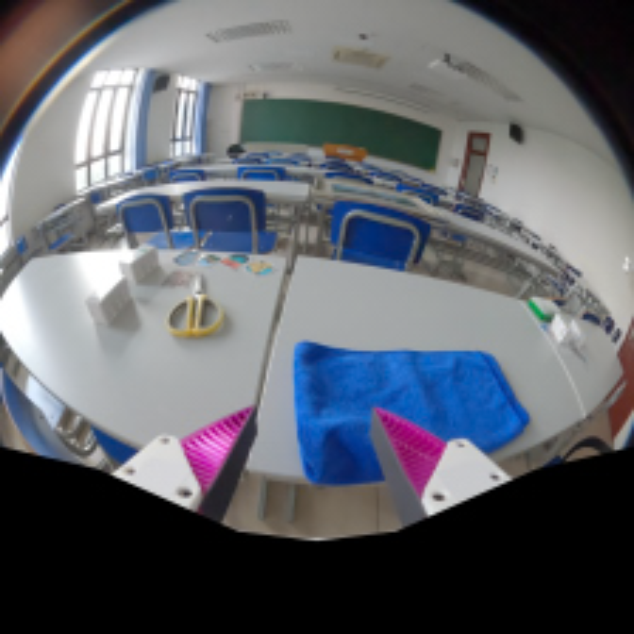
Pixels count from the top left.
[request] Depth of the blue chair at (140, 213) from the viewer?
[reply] About 88.1 centimetres.
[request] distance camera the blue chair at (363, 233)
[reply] About 90.2 centimetres.
